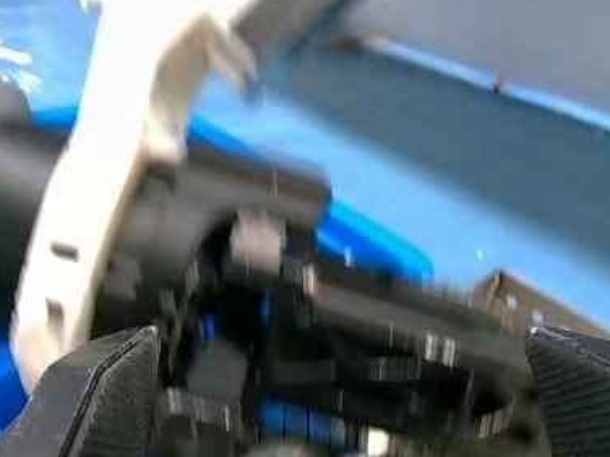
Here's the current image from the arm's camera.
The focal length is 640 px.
Input: Which one is farther, camera-wise: the surface at (391, 172) or the surface at (109, 276)?
Output: The surface at (391, 172)
Input: How far is the surface at (367, 130) away from the surface at (109, 276)?
Output: 463 mm
Input: Need to know if the surface at (185, 264) is further from the camera than the surface at (106, 452).
Output: Yes
